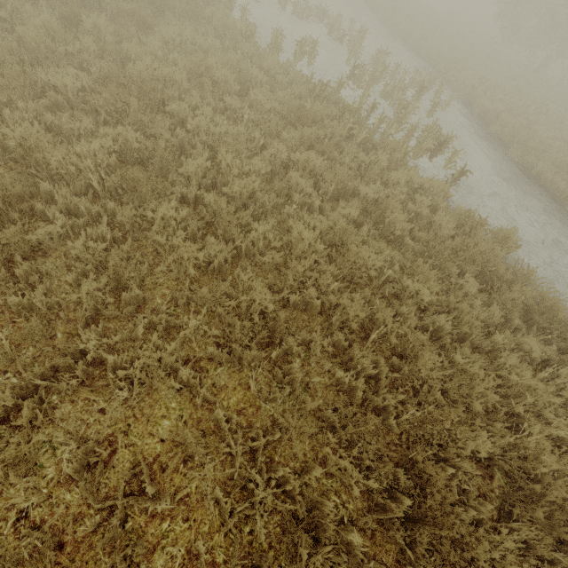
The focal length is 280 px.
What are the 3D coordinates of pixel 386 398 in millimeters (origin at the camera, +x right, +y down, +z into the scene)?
(1225, 1363, 3395)

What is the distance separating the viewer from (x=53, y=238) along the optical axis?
11.7 ft

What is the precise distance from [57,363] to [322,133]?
6222mm

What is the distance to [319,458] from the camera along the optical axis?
3.02 metres

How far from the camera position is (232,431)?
9.23 ft

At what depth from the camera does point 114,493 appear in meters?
2.41

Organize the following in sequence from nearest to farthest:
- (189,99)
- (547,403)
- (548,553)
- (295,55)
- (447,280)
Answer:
(548,553) → (547,403) → (447,280) → (189,99) → (295,55)

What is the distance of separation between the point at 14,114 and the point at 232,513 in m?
5.80

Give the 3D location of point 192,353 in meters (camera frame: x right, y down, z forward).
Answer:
(-1.04, 0.79, 3.22)

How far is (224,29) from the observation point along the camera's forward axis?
27.5 feet

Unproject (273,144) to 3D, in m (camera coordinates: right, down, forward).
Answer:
(-0.20, -2.69, 5.47)

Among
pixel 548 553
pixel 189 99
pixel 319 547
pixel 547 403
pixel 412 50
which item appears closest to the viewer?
pixel 319 547

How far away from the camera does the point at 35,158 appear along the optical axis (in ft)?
12.0

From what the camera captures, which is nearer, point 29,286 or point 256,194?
point 29,286

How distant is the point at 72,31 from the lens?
5773 mm

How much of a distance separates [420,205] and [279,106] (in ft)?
12.9

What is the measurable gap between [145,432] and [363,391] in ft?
7.96

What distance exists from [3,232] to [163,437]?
2866mm

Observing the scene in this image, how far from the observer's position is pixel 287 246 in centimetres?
460

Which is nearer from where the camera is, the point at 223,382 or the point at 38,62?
the point at 223,382

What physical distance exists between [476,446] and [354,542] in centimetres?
180

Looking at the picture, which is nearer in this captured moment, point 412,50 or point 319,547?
point 319,547

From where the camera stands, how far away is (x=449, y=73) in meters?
14.9
